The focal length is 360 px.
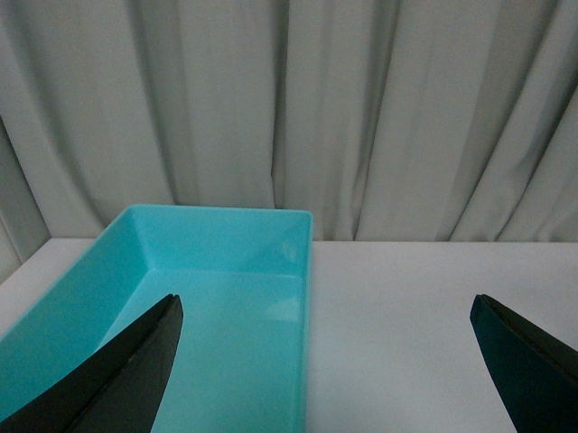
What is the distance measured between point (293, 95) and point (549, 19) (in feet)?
0.96

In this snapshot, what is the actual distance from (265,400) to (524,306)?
1.145 ft

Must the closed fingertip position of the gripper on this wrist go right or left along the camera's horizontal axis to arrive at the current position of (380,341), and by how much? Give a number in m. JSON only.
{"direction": "right", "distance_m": 0.096}

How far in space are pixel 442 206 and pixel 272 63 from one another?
310mm

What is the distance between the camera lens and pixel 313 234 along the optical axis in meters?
0.57

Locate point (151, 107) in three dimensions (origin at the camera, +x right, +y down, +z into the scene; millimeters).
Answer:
(-169, -140, 441)

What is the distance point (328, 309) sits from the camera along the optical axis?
0.45 meters

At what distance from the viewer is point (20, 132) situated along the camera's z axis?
1.507 ft

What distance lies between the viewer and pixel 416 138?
460mm

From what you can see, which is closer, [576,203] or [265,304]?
[265,304]

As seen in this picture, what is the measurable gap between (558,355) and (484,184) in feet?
1.60

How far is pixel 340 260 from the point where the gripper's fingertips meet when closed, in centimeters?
44.0

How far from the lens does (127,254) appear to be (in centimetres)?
45.7

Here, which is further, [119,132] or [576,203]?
[576,203]

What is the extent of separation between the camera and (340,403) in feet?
1.14

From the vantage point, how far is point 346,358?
0.39 m

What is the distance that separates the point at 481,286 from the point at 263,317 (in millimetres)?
300

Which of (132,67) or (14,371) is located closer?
(14,371)

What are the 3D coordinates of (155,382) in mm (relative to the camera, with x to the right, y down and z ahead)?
(-31, 38, 85)

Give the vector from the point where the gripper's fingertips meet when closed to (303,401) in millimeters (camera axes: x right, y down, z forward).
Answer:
(2, 107, 154)

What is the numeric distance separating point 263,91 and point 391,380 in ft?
1.16

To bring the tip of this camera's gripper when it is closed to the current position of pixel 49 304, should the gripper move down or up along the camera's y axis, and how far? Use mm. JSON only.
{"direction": "down", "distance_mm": 54}

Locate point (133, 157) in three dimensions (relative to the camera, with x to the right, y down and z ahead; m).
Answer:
(-0.204, -0.085, 0.471)

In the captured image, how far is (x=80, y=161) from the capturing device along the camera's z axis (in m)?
0.50

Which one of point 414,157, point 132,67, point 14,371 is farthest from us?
point 414,157

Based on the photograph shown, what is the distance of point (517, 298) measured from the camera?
1.538 ft

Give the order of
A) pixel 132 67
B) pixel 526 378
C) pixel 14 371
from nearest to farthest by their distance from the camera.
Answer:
pixel 526 378 → pixel 14 371 → pixel 132 67
